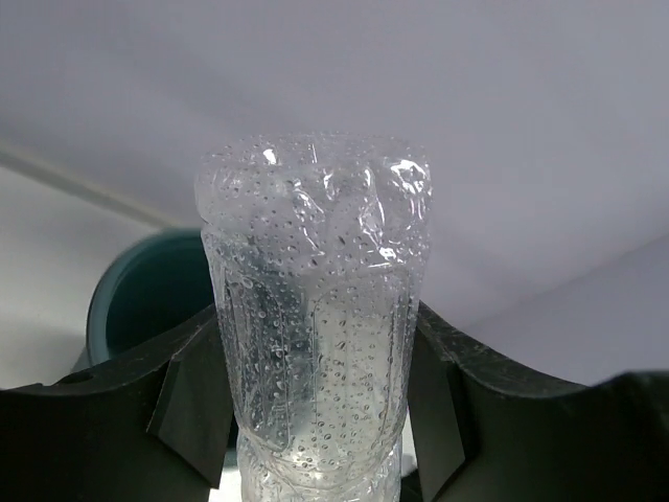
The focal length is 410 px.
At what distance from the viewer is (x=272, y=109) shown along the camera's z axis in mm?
553

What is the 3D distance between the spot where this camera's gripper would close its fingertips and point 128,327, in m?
0.380

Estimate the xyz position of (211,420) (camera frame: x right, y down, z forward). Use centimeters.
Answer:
(-3.2, 4.2, 10.5)

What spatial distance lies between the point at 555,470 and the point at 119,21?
1.864 ft

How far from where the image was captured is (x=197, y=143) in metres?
0.591

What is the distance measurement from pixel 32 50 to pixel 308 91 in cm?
32.7

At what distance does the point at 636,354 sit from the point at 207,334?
925 mm

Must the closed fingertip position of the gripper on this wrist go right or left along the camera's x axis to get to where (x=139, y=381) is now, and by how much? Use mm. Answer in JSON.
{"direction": "left", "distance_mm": 29}

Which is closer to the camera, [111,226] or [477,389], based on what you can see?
[477,389]

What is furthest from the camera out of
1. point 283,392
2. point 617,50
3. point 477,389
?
point 617,50

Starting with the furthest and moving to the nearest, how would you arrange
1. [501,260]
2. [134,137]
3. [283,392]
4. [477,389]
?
1. [501,260]
2. [134,137]
3. [283,392]
4. [477,389]

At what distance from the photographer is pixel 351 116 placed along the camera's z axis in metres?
0.567

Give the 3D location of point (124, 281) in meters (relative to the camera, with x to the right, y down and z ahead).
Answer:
(-0.187, 0.022, 0.358)

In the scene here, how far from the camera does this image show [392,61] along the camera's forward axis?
1.659 ft

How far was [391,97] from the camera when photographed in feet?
1.791

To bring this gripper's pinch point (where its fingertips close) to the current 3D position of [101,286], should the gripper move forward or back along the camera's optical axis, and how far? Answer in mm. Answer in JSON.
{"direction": "forward", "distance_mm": 177}

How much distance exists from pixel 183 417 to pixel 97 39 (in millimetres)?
537

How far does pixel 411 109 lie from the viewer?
0.562 meters

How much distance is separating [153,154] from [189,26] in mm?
207

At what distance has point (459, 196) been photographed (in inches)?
27.51

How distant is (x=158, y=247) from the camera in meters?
0.384

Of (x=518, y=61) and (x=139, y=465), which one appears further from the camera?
(x=518, y=61)

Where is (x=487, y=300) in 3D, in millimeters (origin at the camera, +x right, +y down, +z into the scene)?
(362, 105, 982)

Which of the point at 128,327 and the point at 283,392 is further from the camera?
the point at 128,327

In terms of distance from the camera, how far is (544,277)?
916mm

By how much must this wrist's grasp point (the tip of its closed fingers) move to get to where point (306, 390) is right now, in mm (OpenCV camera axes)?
(-2, 19, -41)

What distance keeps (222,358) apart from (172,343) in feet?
0.069
